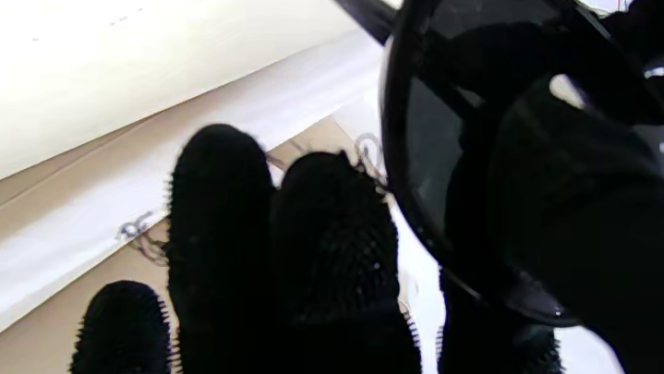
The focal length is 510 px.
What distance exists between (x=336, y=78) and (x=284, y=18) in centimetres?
11.8

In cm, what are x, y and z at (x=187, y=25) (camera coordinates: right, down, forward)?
(-9.2, -10.5, 36.3)

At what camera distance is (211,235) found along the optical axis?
10.0 cm

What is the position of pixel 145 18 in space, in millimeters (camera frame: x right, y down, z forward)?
(-106, -97, 325)

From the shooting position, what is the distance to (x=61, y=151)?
0.41 meters

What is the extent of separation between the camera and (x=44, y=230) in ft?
1.30

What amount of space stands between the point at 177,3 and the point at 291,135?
182mm

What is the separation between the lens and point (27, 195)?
400 millimetres

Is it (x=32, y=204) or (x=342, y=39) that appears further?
(x=342, y=39)

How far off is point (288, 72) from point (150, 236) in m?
0.21

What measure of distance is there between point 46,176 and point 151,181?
0.07m

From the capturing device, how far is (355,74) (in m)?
0.56

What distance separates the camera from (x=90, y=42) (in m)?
0.31

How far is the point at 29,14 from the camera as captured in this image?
0.875 ft

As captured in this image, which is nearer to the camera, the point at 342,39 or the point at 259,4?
the point at 259,4

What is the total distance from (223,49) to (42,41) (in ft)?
0.50

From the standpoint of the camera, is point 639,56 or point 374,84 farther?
point 374,84

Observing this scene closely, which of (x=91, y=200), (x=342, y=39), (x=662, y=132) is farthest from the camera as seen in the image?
(x=342, y=39)

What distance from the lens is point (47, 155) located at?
397 mm

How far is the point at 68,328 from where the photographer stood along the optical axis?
38.5 cm

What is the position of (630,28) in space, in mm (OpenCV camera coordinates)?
(86, -46, 140)

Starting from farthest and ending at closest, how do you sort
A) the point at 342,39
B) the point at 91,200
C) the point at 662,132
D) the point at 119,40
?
the point at 342,39 > the point at 91,200 > the point at 119,40 > the point at 662,132

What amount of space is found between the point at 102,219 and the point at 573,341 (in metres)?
0.48
